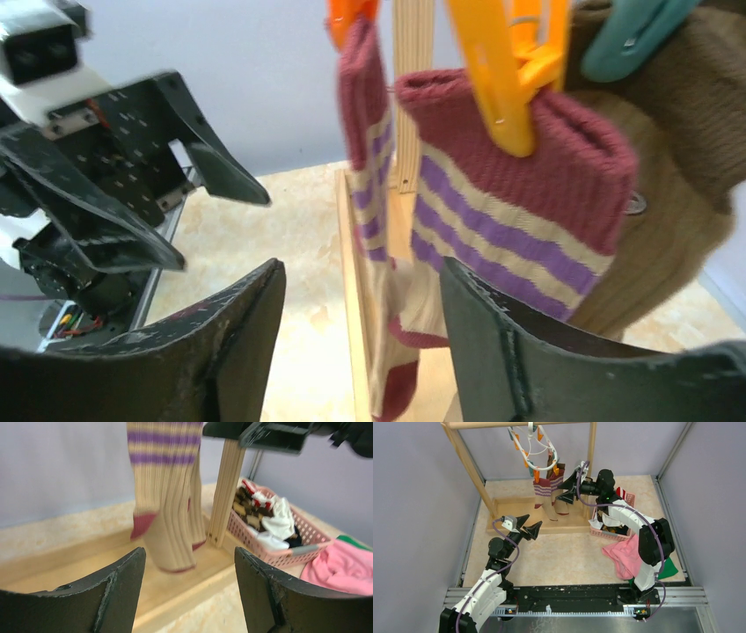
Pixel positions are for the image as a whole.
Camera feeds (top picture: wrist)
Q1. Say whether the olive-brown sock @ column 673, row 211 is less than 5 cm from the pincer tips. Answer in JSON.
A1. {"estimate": false}

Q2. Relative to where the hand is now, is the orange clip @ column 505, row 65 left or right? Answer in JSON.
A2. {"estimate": "right"}

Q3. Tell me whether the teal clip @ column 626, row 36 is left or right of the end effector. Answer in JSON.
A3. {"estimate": "right"}

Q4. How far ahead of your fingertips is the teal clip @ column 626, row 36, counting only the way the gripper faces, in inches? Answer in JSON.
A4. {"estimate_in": 0.5}

